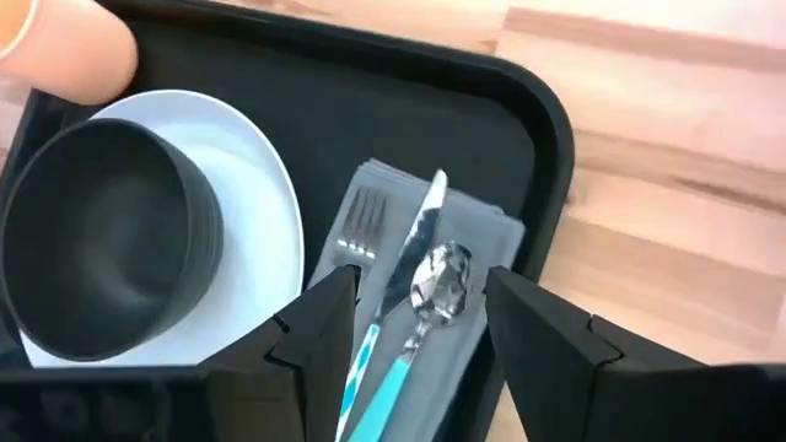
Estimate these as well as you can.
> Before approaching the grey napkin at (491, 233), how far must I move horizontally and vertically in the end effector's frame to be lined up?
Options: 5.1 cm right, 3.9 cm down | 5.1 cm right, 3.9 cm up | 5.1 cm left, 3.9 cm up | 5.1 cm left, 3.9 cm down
5.1 cm right, 3.9 cm down
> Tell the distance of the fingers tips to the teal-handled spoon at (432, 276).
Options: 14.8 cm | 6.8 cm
14.8 cm
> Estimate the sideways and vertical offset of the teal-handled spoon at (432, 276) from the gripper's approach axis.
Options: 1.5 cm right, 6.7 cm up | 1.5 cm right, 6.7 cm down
1.5 cm right, 6.7 cm down
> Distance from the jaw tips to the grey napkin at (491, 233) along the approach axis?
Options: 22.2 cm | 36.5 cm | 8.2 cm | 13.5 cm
13.5 cm
